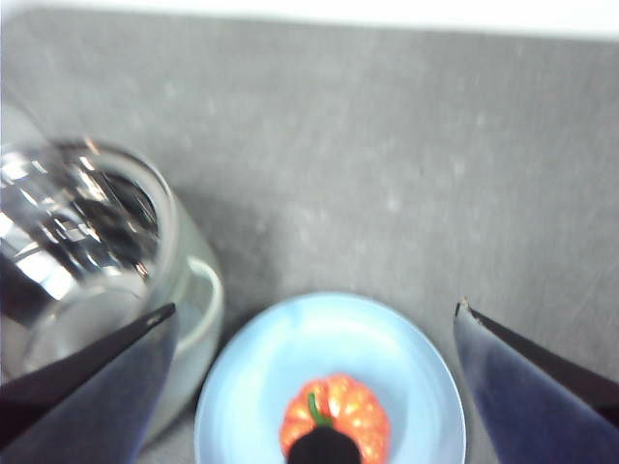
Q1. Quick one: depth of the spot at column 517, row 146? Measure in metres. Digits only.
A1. 0.494

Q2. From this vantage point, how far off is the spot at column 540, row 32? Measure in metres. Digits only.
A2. 0.612

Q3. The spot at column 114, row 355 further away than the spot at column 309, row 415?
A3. no

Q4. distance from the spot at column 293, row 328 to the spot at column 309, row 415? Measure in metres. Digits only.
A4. 0.100

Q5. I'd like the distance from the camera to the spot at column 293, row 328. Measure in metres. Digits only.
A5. 0.384

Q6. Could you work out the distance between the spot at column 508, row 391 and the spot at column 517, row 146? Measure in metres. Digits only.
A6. 0.453

